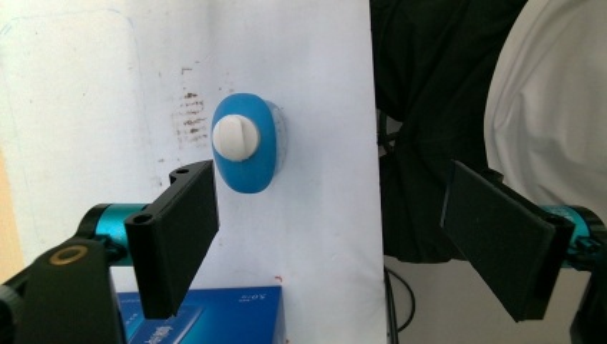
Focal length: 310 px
1. the white cap broader than 2.1 inches
no
2. Say which is nearer to the lens: the white cap or the blue box.
the white cap
